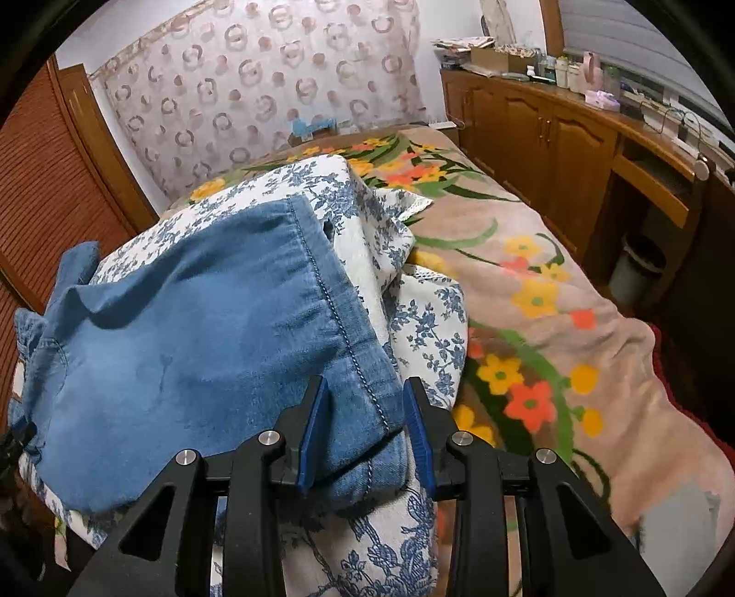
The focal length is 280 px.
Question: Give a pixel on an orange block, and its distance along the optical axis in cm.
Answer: There isn't an orange block in this view.

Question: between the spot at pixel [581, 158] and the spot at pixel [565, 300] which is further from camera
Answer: the spot at pixel [581, 158]

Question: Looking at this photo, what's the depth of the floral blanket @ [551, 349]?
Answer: roughly 36.1 cm

